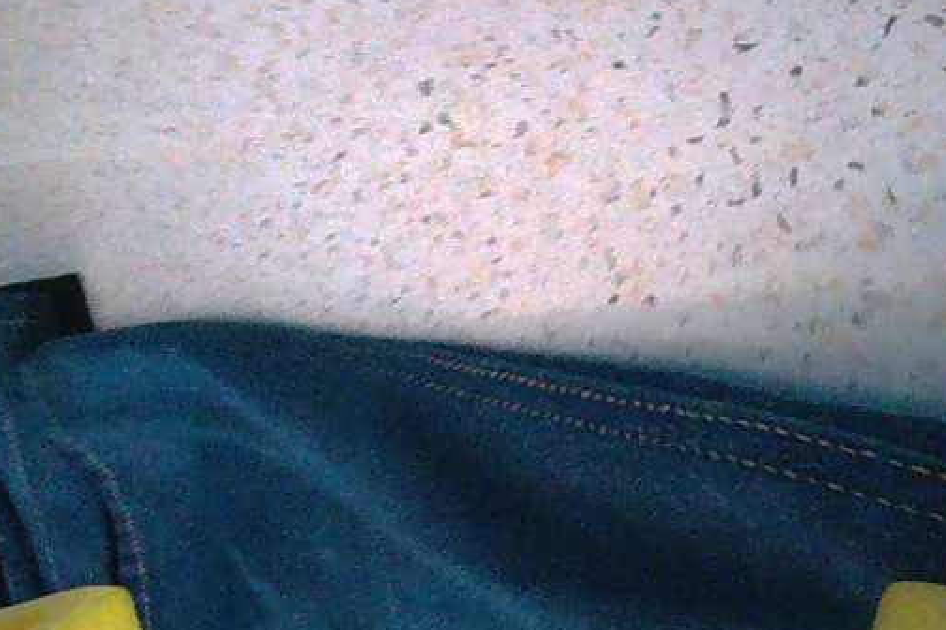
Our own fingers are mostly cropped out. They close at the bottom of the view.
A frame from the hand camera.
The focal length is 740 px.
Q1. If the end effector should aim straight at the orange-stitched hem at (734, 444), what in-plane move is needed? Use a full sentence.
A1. In the plane perpendicular to the gripper's axis, the tool must move to align with the orange-stitched hem at (734, 444) by 1.6 inches to the right and 0.0 inches up.

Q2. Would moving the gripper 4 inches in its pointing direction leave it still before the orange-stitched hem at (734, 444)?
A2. no

